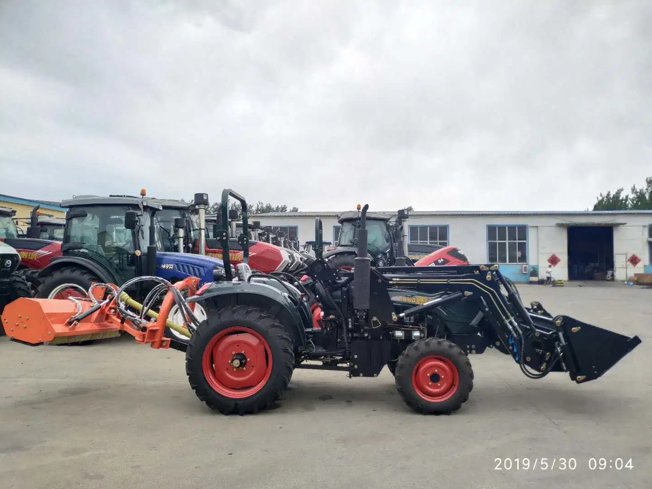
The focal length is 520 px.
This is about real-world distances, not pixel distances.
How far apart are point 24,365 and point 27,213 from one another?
22983mm

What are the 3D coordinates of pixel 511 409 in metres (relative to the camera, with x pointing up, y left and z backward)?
(-1.61, -1.81, -5.10)

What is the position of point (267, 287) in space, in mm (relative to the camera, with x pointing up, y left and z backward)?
(-441, 587, -5277)

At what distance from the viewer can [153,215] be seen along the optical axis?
9571 millimetres

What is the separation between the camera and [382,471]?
363cm

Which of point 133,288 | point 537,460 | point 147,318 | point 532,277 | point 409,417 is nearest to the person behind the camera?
point 537,460

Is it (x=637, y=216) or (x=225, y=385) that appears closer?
(x=225, y=385)

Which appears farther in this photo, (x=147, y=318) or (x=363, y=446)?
(x=147, y=318)

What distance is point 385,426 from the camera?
457 cm

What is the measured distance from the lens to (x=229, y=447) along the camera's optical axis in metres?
4.09

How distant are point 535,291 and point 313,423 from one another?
19627 millimetres

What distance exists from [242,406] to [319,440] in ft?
3.15

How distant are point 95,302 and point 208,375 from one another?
6.15ft

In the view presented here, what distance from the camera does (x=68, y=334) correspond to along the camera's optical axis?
5452 mm

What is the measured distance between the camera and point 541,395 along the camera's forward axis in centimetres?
560

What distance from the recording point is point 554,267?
28155 millimetres

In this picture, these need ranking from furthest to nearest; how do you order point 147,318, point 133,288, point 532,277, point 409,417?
point 532,277 → point 133,288 → point 147,318 → point 409,417

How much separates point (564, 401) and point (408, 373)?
5.89 ft

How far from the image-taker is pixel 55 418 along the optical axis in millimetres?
4842

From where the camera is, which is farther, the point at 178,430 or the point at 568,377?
the point at 568,377

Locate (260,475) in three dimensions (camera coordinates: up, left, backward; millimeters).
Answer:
(-1586, 452, -3578)

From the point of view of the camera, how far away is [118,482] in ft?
11.4

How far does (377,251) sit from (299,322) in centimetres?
698
